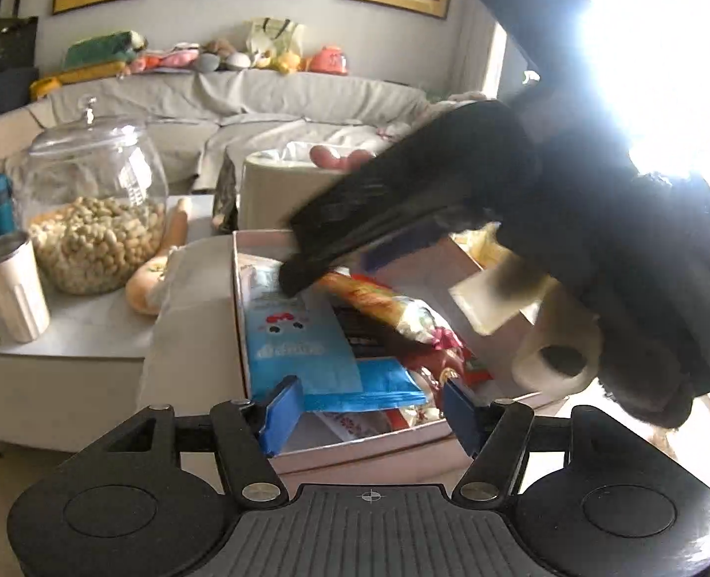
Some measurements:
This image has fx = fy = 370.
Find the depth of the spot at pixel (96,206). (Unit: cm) 45.1
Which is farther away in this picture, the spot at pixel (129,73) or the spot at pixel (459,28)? spot at pixel (459,28)
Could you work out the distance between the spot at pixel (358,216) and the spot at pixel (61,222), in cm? 54.9
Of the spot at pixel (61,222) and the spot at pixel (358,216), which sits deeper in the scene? spot at pixel (61,222)
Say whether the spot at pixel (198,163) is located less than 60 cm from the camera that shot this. No.
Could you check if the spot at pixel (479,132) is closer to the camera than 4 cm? No.
